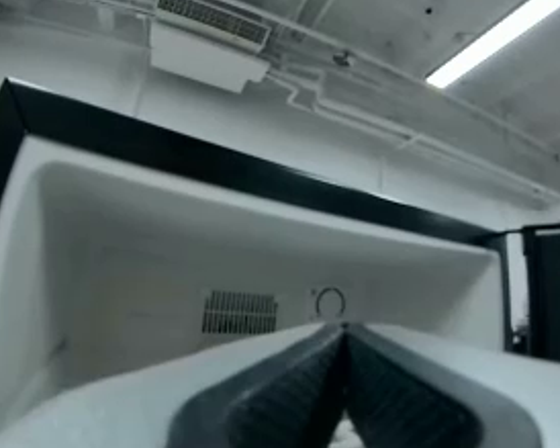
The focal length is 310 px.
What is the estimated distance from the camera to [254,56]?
7.127ft

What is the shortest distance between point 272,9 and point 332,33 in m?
0.617

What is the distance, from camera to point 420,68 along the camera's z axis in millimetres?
2745

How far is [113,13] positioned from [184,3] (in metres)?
0.894

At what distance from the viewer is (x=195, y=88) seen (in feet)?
8.387

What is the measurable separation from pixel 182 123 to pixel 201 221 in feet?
8.480

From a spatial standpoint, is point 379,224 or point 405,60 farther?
point 405,60

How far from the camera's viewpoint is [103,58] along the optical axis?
2314 mm

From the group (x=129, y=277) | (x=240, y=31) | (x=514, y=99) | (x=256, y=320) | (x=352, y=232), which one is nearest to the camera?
(x=352, y=232)

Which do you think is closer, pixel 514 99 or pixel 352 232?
pixel 352 232

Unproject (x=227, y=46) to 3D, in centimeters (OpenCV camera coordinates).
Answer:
(-42.9, -133.0, 210.3)

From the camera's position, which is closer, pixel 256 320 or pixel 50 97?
pixel 50 97

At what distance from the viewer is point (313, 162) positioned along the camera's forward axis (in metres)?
2.838

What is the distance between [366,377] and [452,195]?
3.906 metres

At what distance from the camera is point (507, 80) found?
257.0 cm

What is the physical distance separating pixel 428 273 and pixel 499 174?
4035 mm

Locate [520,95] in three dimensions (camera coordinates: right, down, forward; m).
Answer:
(2.766, -1.434, 2.711)

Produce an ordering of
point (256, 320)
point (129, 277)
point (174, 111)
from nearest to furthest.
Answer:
point (129, 277) → point (256, 320) → point (174, 111)

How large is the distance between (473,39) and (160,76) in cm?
255.6

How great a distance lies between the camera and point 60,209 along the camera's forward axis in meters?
0.156

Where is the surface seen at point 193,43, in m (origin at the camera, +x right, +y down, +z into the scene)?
(-0.688, -1.319, 2.056)

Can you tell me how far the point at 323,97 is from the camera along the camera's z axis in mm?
2477

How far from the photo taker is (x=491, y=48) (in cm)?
162.3
